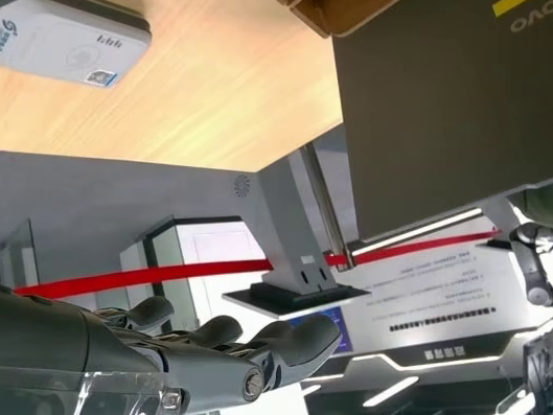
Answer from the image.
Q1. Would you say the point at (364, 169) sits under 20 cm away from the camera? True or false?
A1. False

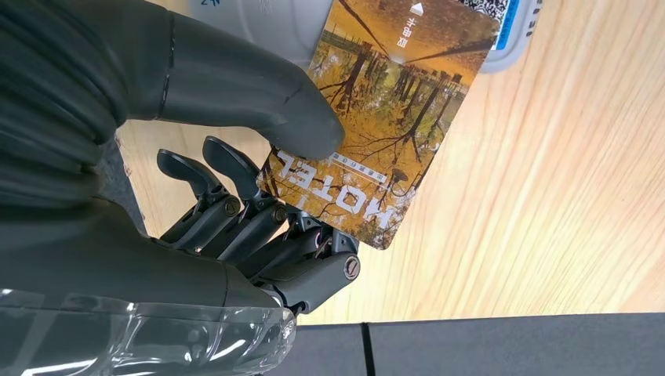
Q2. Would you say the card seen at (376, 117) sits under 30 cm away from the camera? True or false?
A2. True

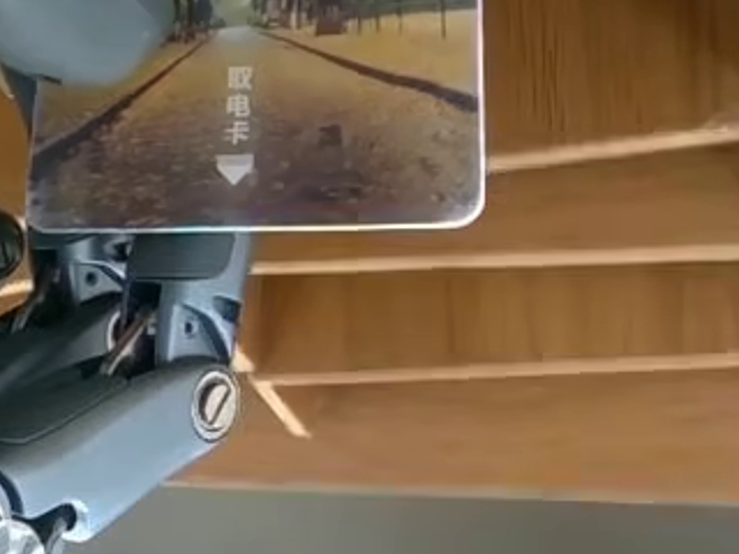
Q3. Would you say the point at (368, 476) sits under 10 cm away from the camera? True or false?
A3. False

